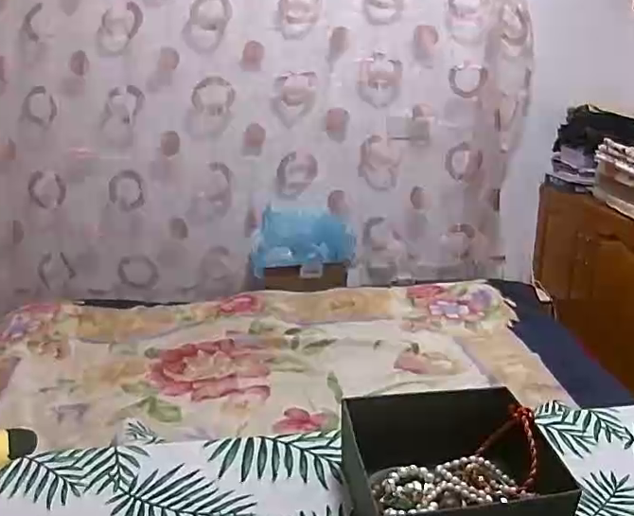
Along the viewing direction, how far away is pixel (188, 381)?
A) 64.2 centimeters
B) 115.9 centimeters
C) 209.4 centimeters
B)
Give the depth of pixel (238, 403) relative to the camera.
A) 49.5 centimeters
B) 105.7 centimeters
B)
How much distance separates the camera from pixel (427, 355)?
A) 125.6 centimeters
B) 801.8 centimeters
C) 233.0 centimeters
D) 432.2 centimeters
A)
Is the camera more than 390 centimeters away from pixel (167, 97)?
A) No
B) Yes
A)
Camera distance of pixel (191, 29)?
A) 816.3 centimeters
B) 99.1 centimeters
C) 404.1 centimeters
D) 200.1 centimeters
D)
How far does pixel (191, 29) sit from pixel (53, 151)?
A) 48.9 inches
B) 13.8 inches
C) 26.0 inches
C)
